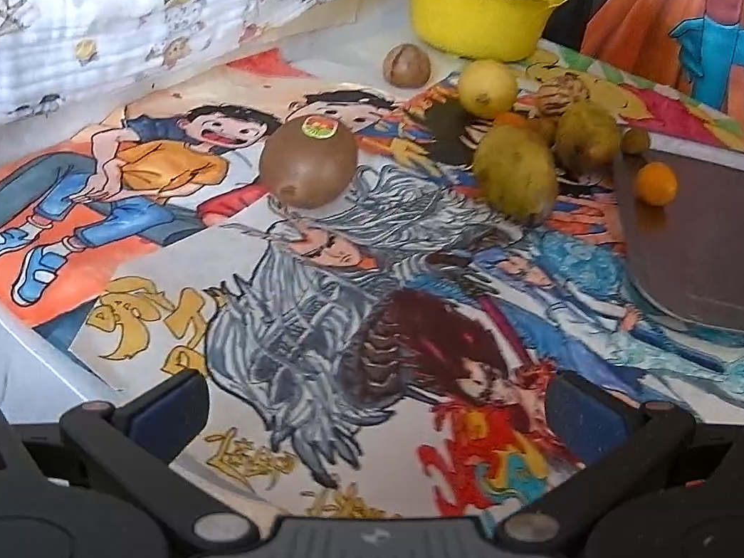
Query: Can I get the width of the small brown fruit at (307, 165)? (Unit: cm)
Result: around 5 centimeters
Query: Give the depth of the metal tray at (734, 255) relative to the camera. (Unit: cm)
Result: around 33 centimeters
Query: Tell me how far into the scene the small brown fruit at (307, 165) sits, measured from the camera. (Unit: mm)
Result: around 280 millimeters
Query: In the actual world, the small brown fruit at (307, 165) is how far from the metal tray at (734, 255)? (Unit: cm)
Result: around 31 centimeters
